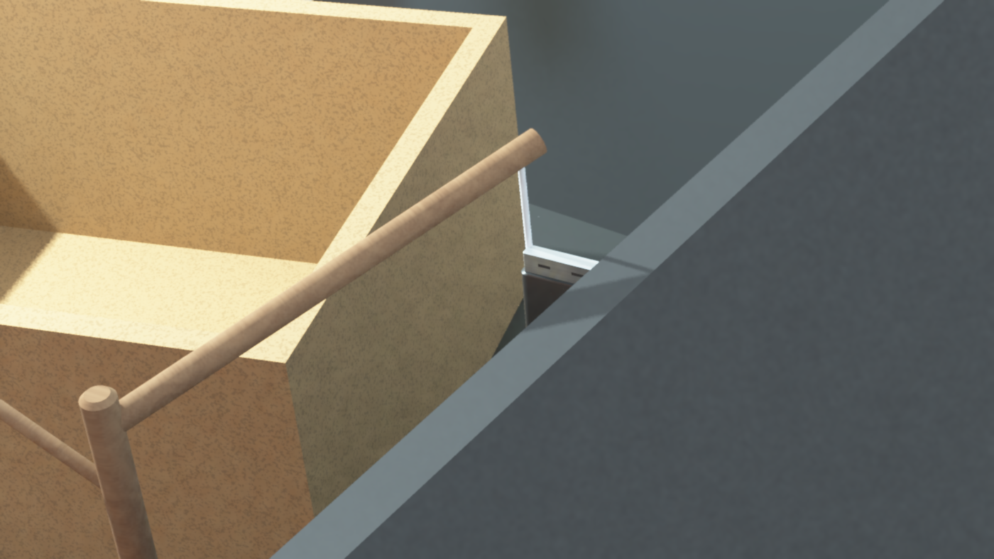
Check: the surface at (499, 340) nearer than 2 ft to camera? Reply YES or NO. NO
Seen from the camera, which is farther off, the surface at (602, 201) or the surface at (410, 294)? surface at (602, 201)
I'd like the distance from the camera to the surface at (43, 167). Report lengths in feet. Leave out the unit. 4.3
Between the surface at (126, 20) and the surface at (410, 294), how far is it, in feet? Leave out the unit. 0.9
2 ft: is the surface at (126, 20) farther than that from the camera? Reply YES or NO. YES
